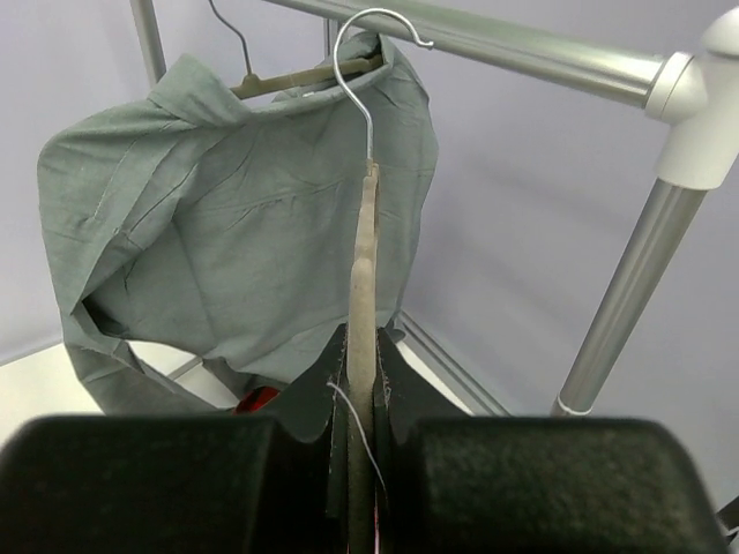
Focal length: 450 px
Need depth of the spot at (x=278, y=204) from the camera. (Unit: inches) 17.4 inches.
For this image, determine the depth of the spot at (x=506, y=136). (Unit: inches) 22.1 inches.
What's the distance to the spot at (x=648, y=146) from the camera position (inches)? 16.9 inches.
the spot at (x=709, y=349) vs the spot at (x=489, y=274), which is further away The spot at (x=489, y=274).
